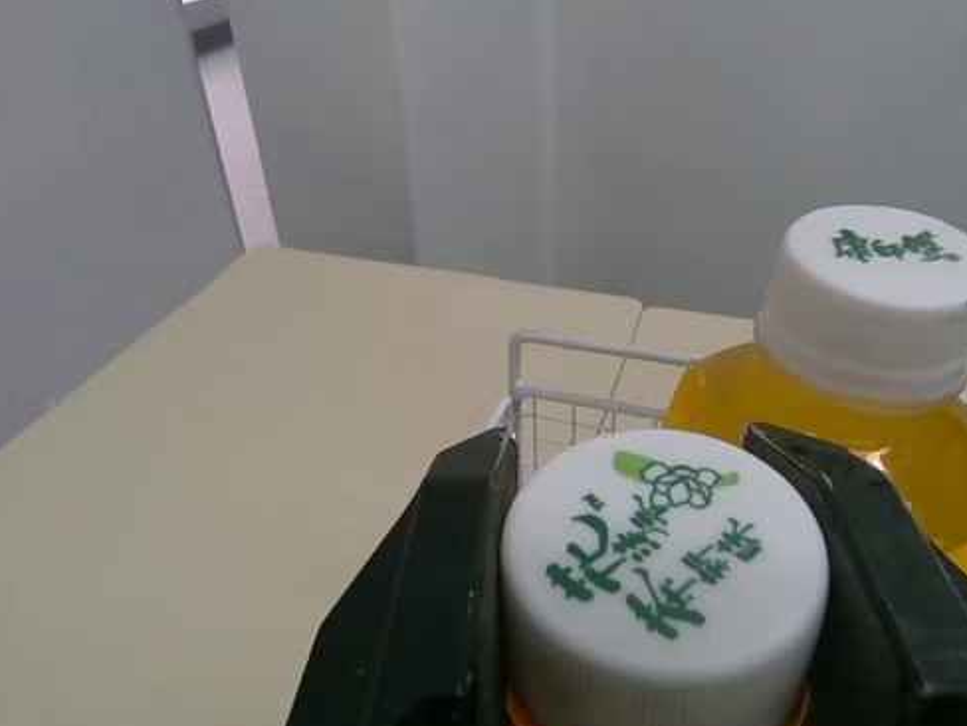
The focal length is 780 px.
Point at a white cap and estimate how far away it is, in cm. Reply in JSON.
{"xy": [666, 558], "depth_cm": 7.1}
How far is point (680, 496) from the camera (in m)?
0.077
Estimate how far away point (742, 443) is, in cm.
9.6
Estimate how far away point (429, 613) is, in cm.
6.1
